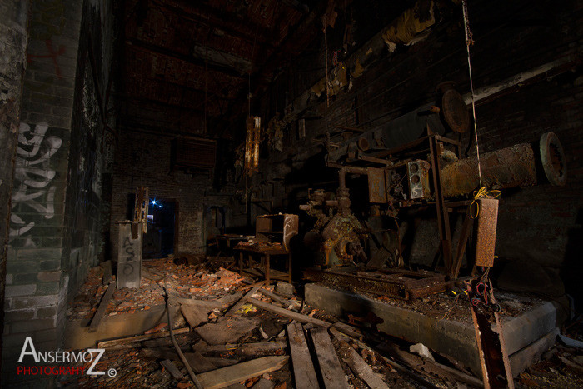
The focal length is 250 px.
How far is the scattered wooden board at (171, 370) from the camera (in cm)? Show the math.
Edge pixels: (163, 360), (181, 378)
Physical span ≈ 29.5 cm
Span in pixels = √((181 − 163)² + (378 − 360)²) = 25 px
Distance from the camera = focal length × physical span / span in pixels = 250 × 29.5 / 25 = 295.0 cm
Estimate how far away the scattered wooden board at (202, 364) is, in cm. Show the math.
Edge pixels: (184, 353), (217, 368)
Physical span ≈ 43.3 cm
Span in pixels = √((217 − 184)² + (368 − 353)²) = 36 px
Distance from the camera = focal length × physical span / span in pixels = 250 × 43.3 / 36 = 300.7 cm
